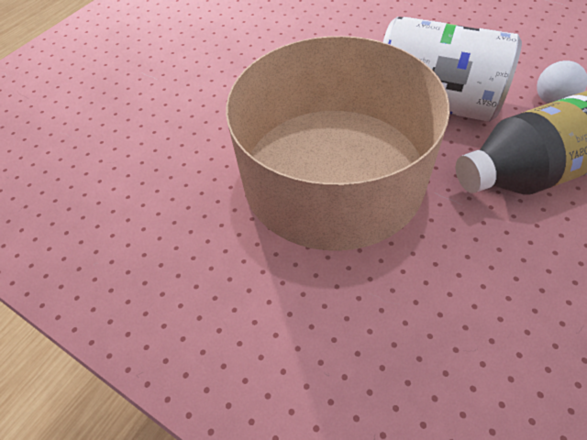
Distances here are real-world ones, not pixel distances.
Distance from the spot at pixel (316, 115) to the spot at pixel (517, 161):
18.4 cm
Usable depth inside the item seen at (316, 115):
7.8 cm
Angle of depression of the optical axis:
55 degrees
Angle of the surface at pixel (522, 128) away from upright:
57 degrees
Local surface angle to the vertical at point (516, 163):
37 degrees
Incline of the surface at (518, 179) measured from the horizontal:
83 degrees
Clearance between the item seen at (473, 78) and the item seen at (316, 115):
0.4 cm
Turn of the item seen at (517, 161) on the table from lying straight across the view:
21 degrees
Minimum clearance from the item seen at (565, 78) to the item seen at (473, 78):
3.0 cm
